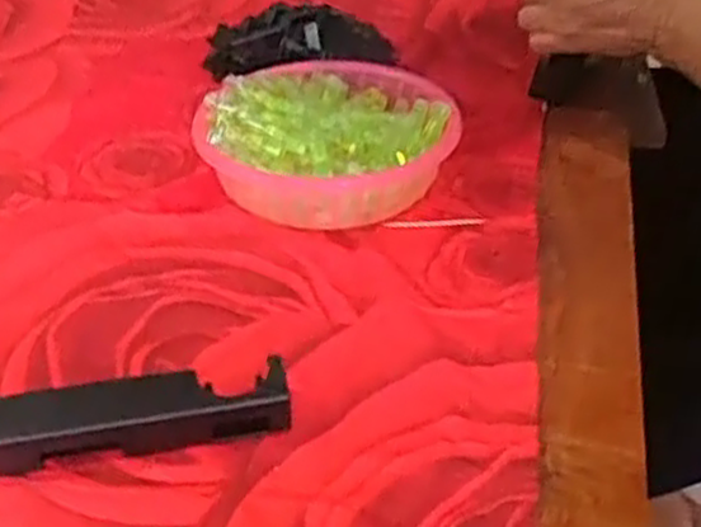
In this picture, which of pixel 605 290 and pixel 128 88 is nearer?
pixel 605 290

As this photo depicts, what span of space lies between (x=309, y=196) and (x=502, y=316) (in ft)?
0.43

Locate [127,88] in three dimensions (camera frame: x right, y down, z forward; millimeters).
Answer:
(-174, -137, 738)

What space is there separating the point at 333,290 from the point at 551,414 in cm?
13.9

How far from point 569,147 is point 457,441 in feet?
1.00

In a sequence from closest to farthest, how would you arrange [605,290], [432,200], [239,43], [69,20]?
1. [605,290]
2. [432,200]
3. [239,43]
4. [69,20]

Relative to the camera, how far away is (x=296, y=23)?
79.0 centimetres

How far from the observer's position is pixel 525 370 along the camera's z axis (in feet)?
1.63

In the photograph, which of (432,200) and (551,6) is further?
(551,6)

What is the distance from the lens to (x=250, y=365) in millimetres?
487

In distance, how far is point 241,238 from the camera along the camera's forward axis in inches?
23.10

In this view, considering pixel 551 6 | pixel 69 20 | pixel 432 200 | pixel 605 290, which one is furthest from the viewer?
pixel 69 20

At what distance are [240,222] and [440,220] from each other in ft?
0.41

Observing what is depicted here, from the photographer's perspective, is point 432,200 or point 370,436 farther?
point 432,200

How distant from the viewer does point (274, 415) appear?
1.458 ft

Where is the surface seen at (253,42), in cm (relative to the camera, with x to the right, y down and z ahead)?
(-8.1, -18.4, 79.1)

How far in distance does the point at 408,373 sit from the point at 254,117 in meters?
0.21

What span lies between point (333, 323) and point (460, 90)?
0.31 metres

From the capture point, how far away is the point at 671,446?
27.68 inches

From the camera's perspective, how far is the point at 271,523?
16.17 inches

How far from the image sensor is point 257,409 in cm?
44.1

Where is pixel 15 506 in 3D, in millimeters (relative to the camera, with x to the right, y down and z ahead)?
(-149, 108, 418)

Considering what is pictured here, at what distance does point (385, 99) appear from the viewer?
0.67 metres
